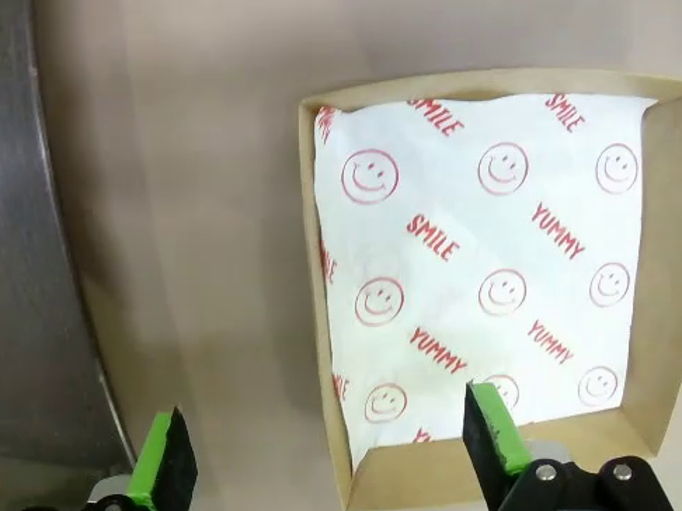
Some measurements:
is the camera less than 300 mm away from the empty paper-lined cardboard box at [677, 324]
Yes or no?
yes
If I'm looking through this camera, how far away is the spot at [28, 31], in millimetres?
Around 141 mm.
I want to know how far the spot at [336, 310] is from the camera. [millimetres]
Somewhere near 176 mm.
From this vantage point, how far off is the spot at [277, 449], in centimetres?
Maybe 19.6 cm.
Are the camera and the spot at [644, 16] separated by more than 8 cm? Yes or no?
yes
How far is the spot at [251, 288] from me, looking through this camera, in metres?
That's 0.175 m.
